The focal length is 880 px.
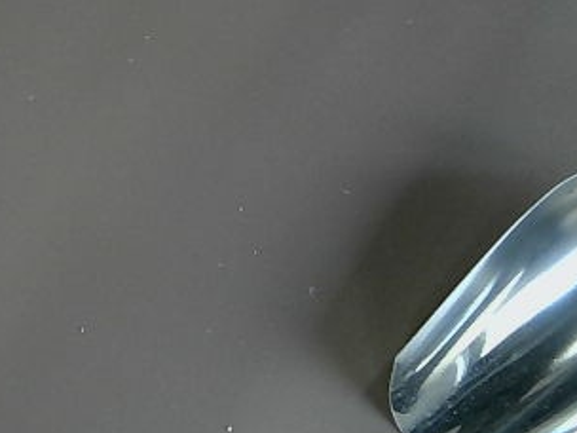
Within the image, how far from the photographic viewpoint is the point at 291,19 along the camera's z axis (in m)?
0.37

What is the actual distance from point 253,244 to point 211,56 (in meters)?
0.08

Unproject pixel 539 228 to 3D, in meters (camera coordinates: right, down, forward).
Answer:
(0.093, 0.005, 0.330)

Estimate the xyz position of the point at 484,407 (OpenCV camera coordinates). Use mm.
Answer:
(75, 73, 340)

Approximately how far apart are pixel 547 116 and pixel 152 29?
16.9 cm

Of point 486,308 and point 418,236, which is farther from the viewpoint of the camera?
point 418,236

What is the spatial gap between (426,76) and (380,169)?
4.4 centimetres

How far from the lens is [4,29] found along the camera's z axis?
1.189ft

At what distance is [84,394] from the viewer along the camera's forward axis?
0.34 metres

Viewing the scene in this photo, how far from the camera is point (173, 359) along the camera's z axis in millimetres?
348

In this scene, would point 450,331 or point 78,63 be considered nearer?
point 450,331

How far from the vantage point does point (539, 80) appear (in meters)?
0.37

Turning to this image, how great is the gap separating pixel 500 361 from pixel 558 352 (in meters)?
0.02

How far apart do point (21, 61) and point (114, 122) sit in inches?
1.85

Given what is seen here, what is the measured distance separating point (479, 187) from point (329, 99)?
7.1 centimetres

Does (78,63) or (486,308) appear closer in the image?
(486,308)

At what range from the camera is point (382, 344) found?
1.160ft

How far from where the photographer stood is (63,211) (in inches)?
13.92

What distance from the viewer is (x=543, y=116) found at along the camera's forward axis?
0.37 meters

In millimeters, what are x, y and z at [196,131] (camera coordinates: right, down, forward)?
(-38, -35, 361)

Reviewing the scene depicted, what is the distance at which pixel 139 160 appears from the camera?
358 millimetres
